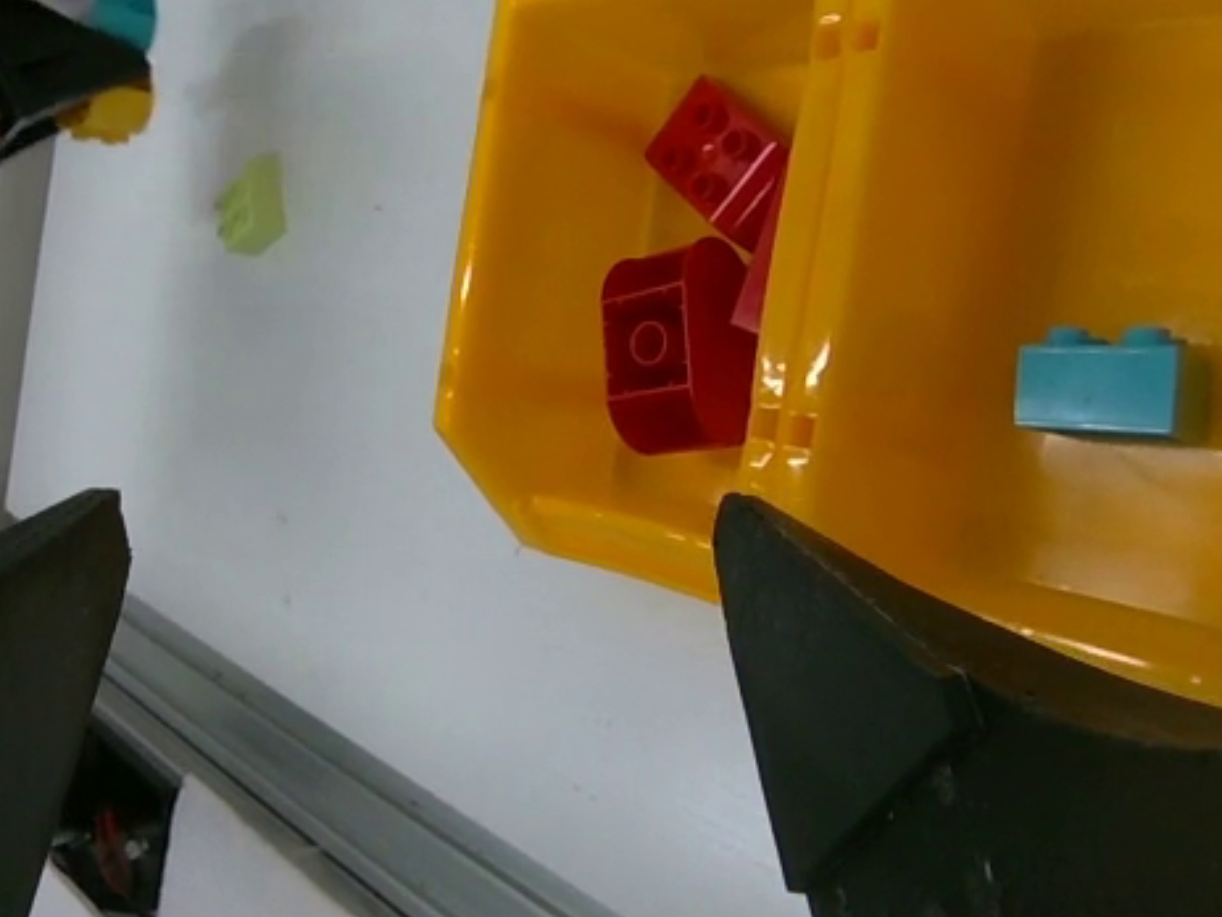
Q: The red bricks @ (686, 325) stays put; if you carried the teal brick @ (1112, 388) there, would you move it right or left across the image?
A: Left
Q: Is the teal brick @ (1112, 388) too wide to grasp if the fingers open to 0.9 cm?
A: Yes
